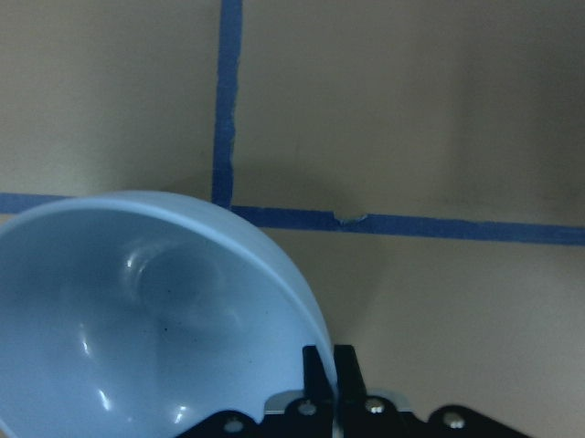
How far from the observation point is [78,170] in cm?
19.6

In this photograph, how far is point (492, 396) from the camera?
0.739 feet

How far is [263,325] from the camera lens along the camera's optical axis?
0.192m

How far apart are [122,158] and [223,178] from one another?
0.156ft

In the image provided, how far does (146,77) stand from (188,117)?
2.5cm

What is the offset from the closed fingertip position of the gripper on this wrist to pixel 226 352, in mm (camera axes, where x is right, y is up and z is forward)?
(-44, -4, 36)

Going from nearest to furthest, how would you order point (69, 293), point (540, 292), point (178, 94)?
point (69, 293) → point (178, 94) → point (540, 292)

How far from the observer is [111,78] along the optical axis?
0.191m

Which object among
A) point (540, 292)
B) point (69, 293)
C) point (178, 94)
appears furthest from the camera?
point (540, 292)

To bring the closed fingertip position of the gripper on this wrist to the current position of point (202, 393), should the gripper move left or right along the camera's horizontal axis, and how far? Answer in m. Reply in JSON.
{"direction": "left", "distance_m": 0.054}

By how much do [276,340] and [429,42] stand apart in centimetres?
15.4

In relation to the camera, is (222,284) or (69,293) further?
(222,284)

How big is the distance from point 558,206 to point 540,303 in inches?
1.99

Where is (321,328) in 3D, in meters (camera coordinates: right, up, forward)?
(0.009, -0.038, 0.148)

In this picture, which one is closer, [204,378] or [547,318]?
[204,378]

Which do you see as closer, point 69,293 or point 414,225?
point 69,293

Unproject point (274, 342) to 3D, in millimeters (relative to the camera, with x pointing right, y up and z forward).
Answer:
(-9, -55, 190)

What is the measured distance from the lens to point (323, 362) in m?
0.136

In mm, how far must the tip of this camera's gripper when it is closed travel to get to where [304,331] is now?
25

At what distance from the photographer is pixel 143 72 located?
0.191 metres

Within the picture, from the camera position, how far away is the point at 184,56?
0.191 m

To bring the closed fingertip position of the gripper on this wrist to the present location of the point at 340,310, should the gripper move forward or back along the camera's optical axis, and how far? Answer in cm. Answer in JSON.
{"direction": "forward", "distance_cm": 5.3}

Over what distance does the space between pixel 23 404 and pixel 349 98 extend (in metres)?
0.179

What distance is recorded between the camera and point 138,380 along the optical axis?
0.186 metres

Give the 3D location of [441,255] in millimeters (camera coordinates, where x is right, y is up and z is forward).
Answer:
(73, -18, 212)

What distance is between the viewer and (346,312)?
214 mm

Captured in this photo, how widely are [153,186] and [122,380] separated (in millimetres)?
87
